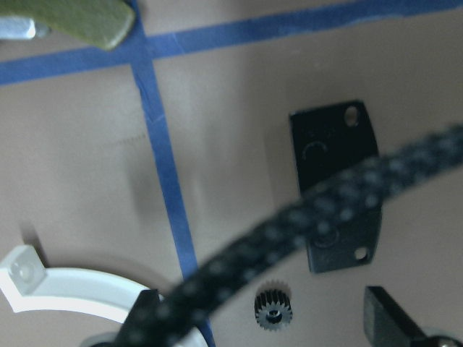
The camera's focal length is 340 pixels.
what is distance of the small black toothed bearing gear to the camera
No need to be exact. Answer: The depth is 8 inches.
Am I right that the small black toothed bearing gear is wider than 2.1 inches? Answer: No
